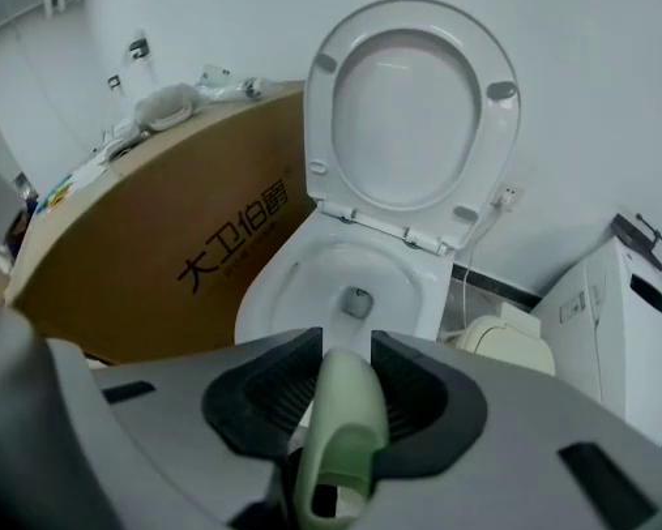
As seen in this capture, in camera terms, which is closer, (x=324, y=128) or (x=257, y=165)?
(x=324, y=128)

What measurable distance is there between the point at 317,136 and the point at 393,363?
0.384m

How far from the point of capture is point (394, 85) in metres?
0.216

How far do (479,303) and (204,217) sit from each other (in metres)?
0.992

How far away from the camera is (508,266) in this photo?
595 millimetres

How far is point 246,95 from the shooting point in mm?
370

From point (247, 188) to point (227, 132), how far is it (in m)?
0.133

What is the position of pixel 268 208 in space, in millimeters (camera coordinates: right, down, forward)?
(-166, -146, 494)

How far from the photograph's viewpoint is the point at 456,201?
28.7 cm

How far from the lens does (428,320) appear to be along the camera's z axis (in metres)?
0.336

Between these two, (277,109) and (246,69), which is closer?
(277,109)

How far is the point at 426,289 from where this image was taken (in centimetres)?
36.9

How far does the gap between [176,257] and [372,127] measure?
1.418 ft

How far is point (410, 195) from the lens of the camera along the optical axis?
342 millimetres

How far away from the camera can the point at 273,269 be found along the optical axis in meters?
0.426

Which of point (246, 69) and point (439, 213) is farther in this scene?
point (246, 69)

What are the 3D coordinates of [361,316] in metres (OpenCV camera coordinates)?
(0.088, 0.156, 0.586)

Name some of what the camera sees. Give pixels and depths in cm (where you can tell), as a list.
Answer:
- cream-coloured container (504, 346): 27.2 cm
- large cardboard box (182, 261): 34.5 cm
- toilet bowl (269, 289): 41.1 cm
- toilet brush (340, 457)
- white fixture (610, 315)
